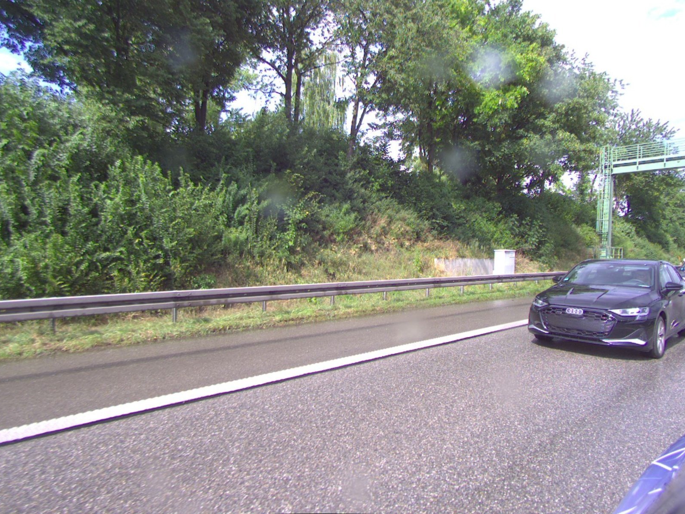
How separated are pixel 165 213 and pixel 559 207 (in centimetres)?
3571

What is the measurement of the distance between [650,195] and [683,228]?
37.7ft

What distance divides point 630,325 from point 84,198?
11.4 meters

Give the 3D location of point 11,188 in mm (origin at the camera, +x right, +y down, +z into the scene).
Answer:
(-6976, -1387, 8650)

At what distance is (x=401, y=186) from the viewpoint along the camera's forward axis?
22.1m

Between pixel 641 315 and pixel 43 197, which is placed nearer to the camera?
pixel 641 315

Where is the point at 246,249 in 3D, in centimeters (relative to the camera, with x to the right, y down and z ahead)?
(-294, -22, 1292)

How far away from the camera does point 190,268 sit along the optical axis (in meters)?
10.8

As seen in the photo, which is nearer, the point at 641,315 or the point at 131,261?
the point at 641,315

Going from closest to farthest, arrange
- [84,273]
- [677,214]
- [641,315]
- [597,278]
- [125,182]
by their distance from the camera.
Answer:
1. [641,315]
2. [597,278]
3. [84,273]
4. [125,182]
5. [677,214]

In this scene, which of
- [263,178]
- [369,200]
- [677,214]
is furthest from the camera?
[677,214]

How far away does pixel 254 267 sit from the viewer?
12879mm

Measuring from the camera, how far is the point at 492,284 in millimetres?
16227

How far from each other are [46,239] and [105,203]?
5.15 ft

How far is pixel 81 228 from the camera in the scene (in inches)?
367

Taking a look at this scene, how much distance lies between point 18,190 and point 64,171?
970 mm

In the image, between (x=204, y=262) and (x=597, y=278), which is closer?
(x=597, y=278)

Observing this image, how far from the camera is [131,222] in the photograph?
36.9 ft

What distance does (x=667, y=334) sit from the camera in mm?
6682

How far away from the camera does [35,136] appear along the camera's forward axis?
950cm

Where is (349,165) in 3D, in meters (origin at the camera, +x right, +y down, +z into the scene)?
(0.32, -4.14, 20.10)

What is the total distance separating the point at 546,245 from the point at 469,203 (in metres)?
5.53

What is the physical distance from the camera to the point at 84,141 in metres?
9.68
